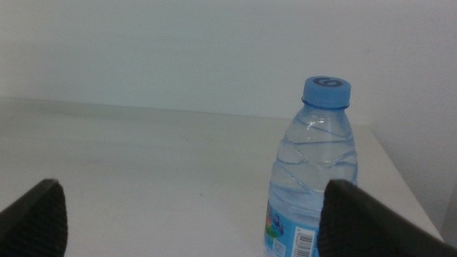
Operator: How far forward, along the gripper's axis, is the blue cap from the tips of the jaws in cm?
Robot: Approximately 18.1 cm.
Operator: How far are the pincers' tips from the bottle near [316, 159] in cm?
Robot: Approximately 21.5 cm.
Operator: Left/right offset of the blue cap with respect to the end effector in cm?
Robot: Right 10.0 cm.
